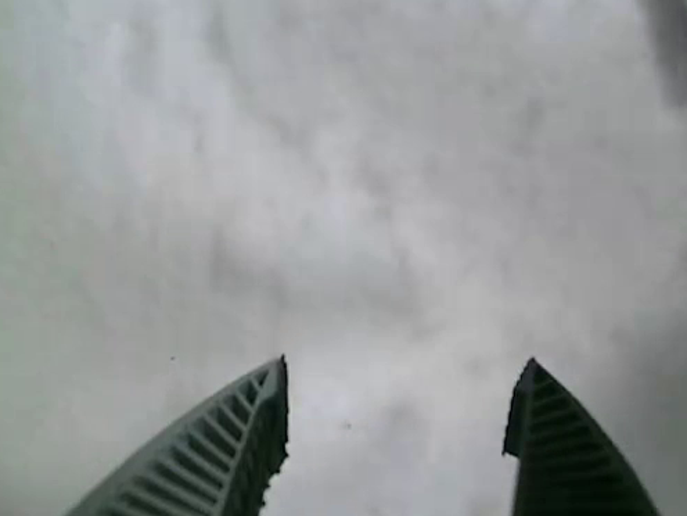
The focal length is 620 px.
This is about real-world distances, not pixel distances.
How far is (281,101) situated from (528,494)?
0.10m

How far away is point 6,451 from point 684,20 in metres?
0.20

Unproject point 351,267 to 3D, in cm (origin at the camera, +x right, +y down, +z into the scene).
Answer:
(0.2, 0.2, 15.4)

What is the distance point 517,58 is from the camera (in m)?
0.15

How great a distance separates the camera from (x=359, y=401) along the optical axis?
15.6 cm

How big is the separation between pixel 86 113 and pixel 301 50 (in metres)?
0.06

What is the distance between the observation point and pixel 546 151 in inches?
5.82

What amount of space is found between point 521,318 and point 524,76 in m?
0.06

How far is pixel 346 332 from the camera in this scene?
0.15 meters

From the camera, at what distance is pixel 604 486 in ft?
0.30

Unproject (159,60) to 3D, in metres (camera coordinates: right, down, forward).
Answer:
(-0.046, -0.049, 0.155)

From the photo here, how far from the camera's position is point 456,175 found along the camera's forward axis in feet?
0.49

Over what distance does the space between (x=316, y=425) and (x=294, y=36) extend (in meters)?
0.10

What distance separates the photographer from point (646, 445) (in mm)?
150

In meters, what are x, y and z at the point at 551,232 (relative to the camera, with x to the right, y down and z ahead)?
(0.049, -0.006, 0.149)

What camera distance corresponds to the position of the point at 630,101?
0.477 ft

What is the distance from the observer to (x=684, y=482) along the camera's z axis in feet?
0.49

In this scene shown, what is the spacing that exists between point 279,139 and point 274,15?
1.15 inches
